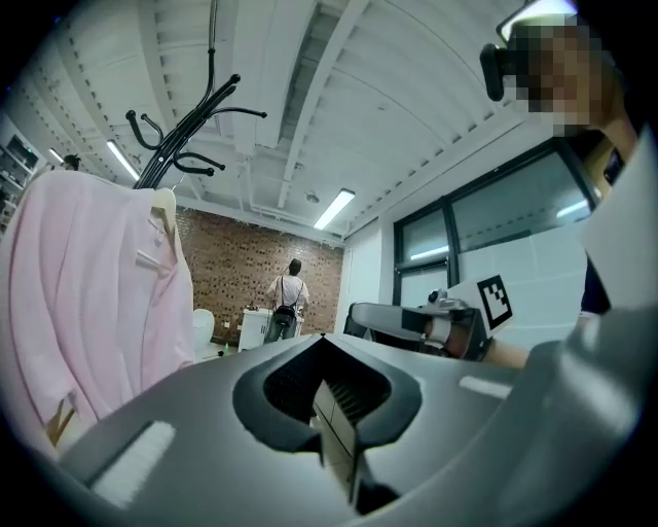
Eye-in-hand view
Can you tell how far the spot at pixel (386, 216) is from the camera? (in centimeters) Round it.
251 centimeters
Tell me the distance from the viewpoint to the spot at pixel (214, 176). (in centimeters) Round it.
229 centimeters
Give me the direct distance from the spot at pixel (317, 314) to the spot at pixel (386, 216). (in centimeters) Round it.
233 centimeters
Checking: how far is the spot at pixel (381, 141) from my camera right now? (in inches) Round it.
58 inches
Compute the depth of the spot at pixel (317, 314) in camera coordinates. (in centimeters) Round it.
316 centimeters
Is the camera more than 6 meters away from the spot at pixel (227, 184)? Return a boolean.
false
